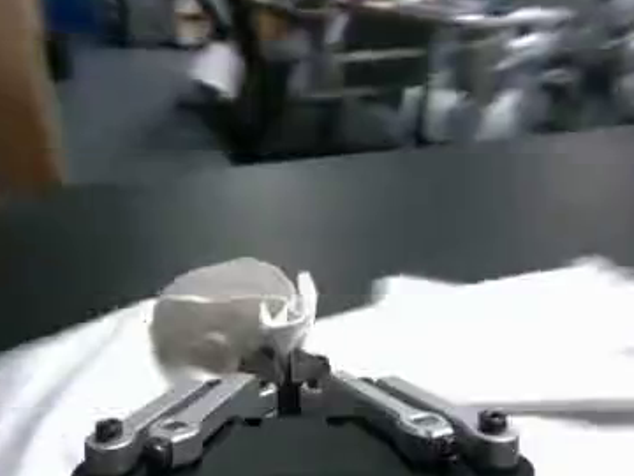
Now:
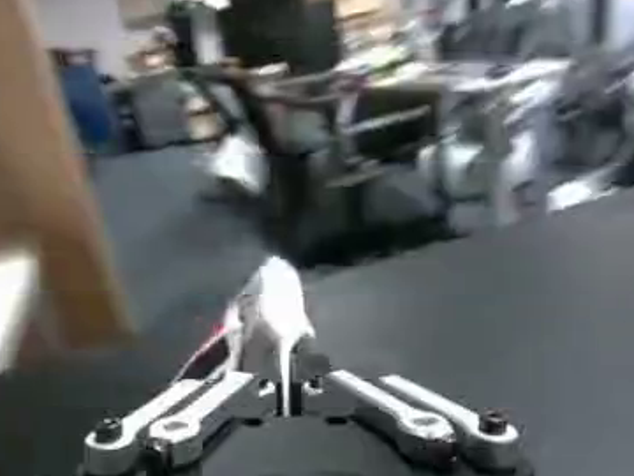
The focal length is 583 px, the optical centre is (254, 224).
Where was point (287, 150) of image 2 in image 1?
[269, 58]
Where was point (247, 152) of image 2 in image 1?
[230, 60]
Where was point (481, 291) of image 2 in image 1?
[424, 194]
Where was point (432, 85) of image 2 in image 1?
[428, 12]
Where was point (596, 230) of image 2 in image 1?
[558, 155]
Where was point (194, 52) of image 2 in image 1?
out of view
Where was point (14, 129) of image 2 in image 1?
out of view
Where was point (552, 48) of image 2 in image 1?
out of view
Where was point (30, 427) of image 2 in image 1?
out of view
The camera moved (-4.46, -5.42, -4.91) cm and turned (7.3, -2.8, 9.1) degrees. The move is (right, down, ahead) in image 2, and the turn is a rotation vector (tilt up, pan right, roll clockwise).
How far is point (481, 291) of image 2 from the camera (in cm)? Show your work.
In image 1: (424, 194)
Lens distortion: small
Without the rotation = (424, 194) rotated by (-7.3, 2.8, -9.1) degrees = (454, 239)
Shift in y = 239 − 291 = -52 px
Pixels from centre = 239 − 224 = 15 px
Depth = (focal length × move down − pixels from centre × move ahead) ÷ shift = (583 × (-5.42) − 15 × (-4.91)) ÷ (-52) = (-3159.86 − (-73.65)) ÷ (-52) = -3086.21 ÷ (-52) = 59.4 cm
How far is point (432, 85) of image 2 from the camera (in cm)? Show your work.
In image 1: (428, 12)
Lens distortion: small
Without the rotation = (428, 12) rotated by (-7.3, 2.8, -9.1) degrees = (423, 64)
Shift in y = 64 − 85 = -21 px
Pixels from centre = 64 − 224 = -160 px
Depth = (focal length × move down − pixels from centre × move ahead) ÷ shift = (583 × (-5.42) − (-160) × (-4.91)) ÷ (-21) = (-3159.86 − 785.6) ÷ (-21) = -3945.46 ÷ (-21) = 187.9 cm
